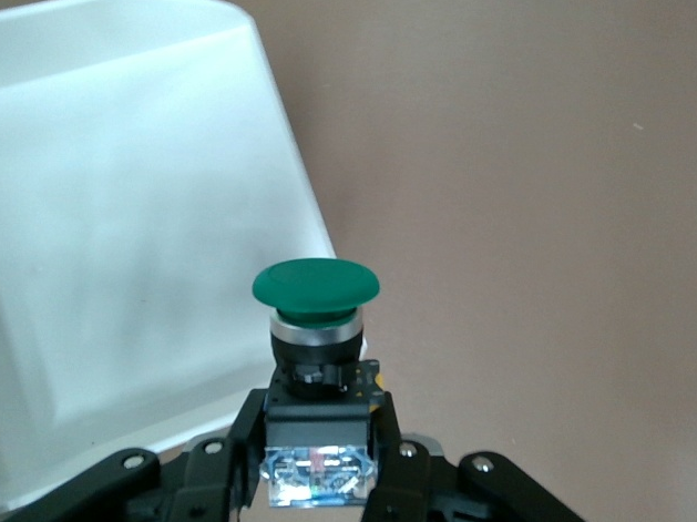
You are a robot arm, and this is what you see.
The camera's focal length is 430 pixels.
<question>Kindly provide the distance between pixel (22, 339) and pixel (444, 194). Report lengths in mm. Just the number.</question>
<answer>342</answer>
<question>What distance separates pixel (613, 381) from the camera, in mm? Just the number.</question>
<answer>386</answer>
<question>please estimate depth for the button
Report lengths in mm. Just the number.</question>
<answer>128</answer>
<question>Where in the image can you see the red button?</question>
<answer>No red button in this image.</answer>
